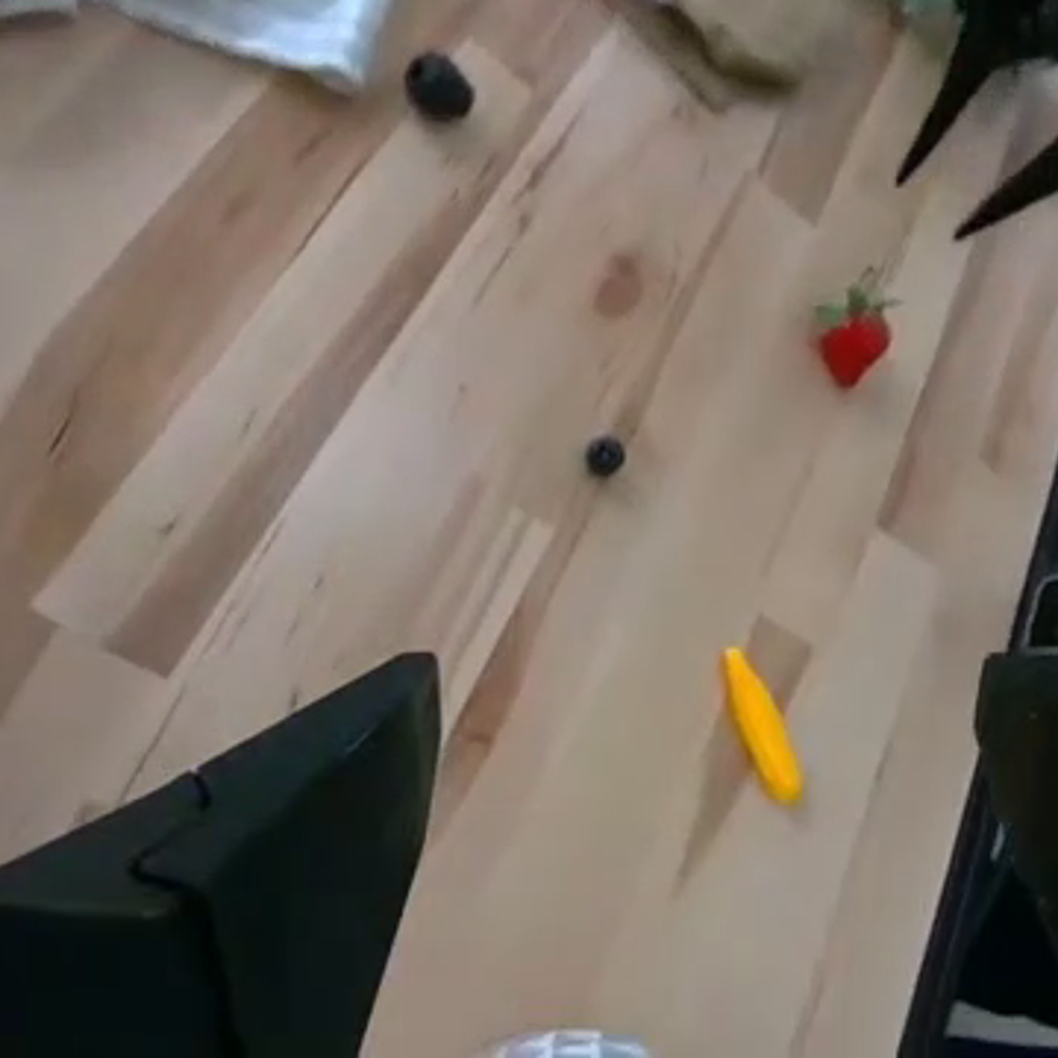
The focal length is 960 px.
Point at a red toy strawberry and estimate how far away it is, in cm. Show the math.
Pixel: (856, 336)
Edge pixels: (824, 356), (891, 304)
Apparent size = √((891 - 824)² + (356 - 304)²) = 85 px
True size ≈ 4.2 cm
Depth = focal length · true size / apparent size = 960 · 4.2 / 85 = 47.4 cm
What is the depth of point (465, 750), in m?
0.34
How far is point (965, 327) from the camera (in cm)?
51.2
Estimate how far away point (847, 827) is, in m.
0.42
